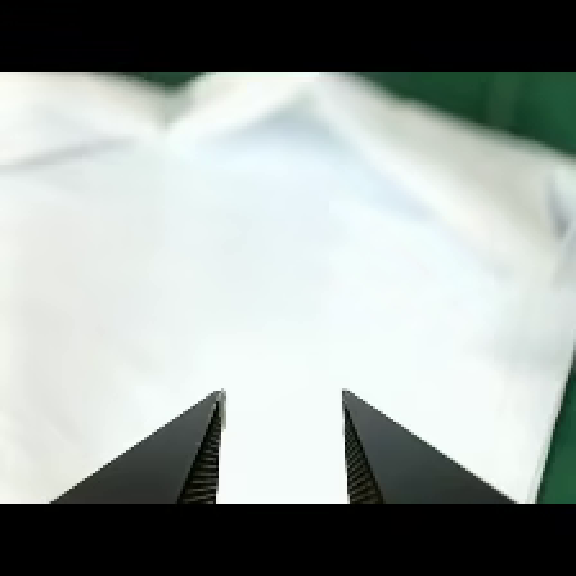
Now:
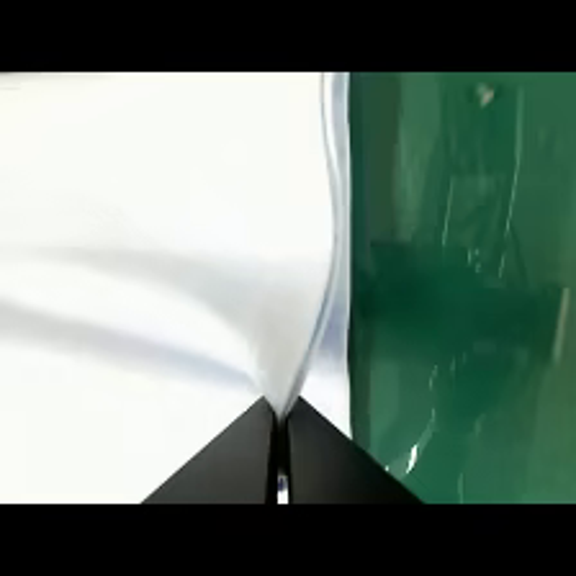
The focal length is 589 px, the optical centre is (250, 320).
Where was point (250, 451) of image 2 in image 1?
on the gripper
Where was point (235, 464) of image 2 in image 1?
on the gripper
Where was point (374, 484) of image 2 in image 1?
on the gripper
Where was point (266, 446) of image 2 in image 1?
on the gripper
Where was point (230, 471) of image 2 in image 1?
on the gripper
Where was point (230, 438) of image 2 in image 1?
on the gripper
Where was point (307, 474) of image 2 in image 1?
on the gripper
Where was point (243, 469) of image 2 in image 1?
on the gripper
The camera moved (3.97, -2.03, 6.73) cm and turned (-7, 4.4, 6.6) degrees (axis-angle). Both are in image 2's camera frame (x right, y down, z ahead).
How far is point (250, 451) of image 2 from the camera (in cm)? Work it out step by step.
Match in image 1: it moves with the camera, so can't triangulate
Depth by eye ≈ 12.6 cm
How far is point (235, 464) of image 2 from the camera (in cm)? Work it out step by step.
Match in image 1: it moves with the camera, so can't triangulate
Depth by eye ≈ 11.9 cm
